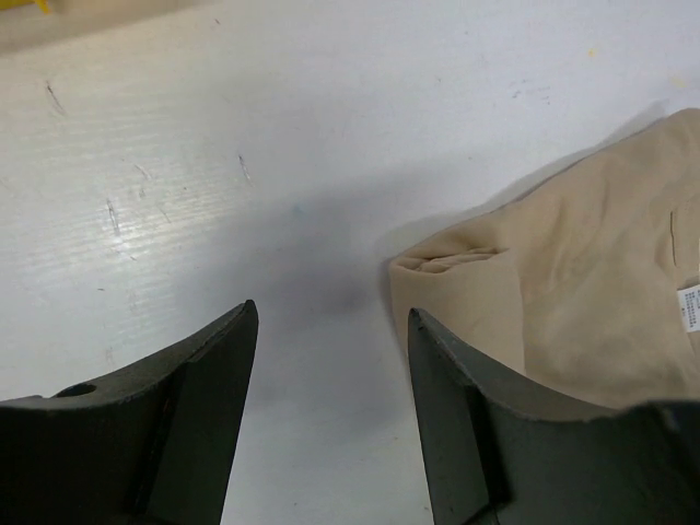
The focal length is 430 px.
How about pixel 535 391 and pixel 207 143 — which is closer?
pixel 535 391

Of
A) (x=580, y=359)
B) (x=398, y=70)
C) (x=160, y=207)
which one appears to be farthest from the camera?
(x=580, y=359)

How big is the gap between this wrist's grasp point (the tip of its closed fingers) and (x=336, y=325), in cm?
8.3

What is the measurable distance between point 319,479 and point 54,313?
0.158m

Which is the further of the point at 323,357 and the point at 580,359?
the point at 580,359

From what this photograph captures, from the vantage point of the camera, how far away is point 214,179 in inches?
8.21

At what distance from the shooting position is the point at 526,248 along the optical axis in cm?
24.7

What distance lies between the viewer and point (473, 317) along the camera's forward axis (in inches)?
8.27

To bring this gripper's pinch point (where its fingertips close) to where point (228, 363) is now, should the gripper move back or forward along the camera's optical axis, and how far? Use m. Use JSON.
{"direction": "back", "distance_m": 0.033}

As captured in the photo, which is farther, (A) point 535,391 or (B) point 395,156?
(B) point 395,156

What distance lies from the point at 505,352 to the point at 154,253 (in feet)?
0.603

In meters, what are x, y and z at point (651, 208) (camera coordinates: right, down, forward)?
(0.195, -0.037, 0.272)

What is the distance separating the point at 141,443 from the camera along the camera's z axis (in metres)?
0.069

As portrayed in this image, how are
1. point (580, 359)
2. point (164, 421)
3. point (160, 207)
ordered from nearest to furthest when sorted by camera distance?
point (164, 421)
point (160, 207)
point (580, 359)

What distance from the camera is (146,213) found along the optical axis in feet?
0.660

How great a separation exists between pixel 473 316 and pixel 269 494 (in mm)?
143

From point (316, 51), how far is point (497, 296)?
155mm

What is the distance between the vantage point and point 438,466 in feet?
0.330

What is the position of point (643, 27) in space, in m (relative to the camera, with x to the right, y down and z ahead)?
(0.191, -0.153, 0.273)

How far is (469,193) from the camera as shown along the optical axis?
0.247m

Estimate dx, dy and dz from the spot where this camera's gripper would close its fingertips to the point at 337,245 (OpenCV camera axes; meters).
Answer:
(0.000, -0.028, 0.078)

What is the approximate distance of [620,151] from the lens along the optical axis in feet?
0.869

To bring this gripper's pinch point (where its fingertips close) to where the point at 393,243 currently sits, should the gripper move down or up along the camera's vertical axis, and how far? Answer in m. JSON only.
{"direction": "up", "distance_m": 0.030}

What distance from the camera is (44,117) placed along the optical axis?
0.187m

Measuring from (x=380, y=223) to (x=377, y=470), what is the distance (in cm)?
14.1

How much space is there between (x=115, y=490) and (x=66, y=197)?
16.9 cm

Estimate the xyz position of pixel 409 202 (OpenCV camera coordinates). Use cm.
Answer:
(3.4, -3.5, 23.7)
